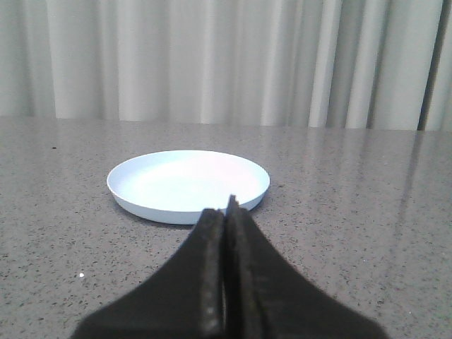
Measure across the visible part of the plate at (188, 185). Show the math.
True size ≈ 17.1 cm
Opposite edges: (108, 187), (268, 187)
Size in the image = 268 - 108 = 160 px
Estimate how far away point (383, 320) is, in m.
0.227
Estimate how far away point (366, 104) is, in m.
0.771
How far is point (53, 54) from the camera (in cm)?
69.1
